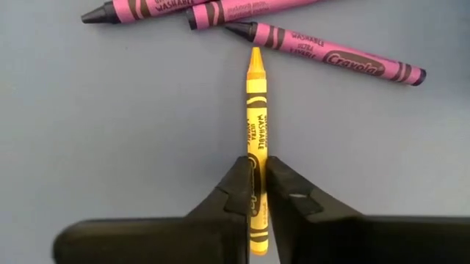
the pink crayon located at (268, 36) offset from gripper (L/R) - 0.3cm right
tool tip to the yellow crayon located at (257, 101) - 3.3cm
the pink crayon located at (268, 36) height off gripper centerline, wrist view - 5.8cm up
